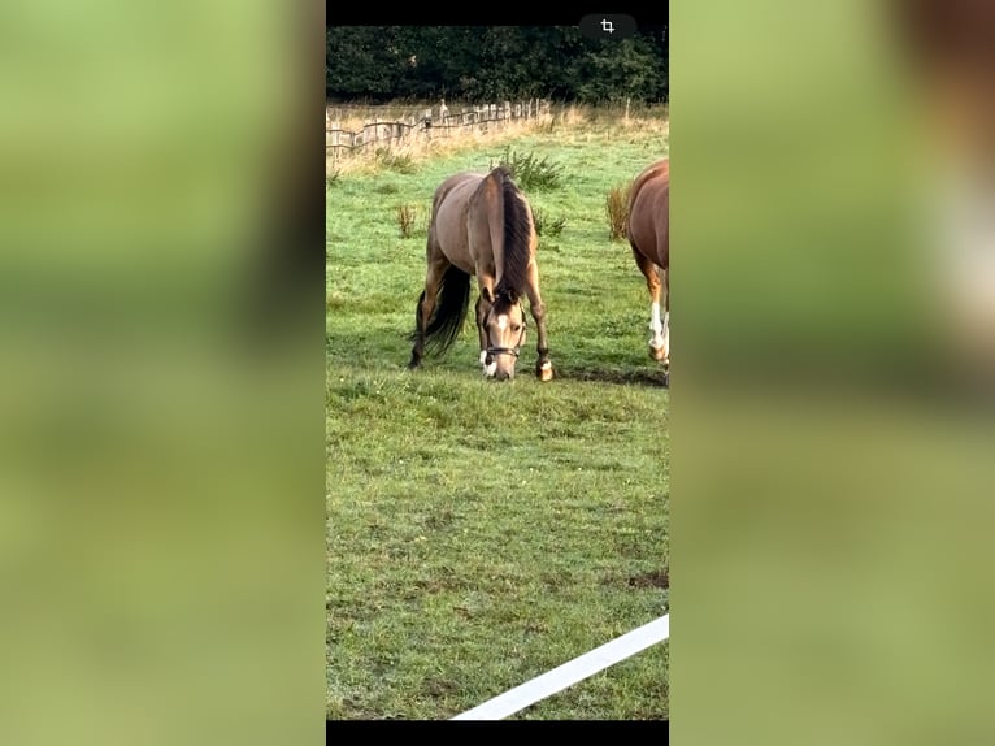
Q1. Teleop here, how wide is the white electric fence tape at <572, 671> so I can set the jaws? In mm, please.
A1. 34 millimetres

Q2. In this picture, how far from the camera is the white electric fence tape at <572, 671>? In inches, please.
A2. 112.8 inches

